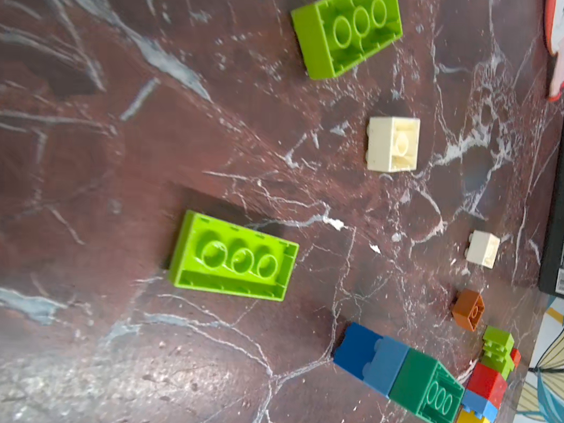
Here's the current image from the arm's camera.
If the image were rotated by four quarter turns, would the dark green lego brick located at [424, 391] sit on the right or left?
right
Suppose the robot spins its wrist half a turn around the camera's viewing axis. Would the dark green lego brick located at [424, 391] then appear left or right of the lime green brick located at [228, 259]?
left
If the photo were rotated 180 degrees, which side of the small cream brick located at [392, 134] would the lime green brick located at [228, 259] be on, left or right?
right
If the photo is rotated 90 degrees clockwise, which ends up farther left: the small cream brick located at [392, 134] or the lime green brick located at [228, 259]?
the lime green brick
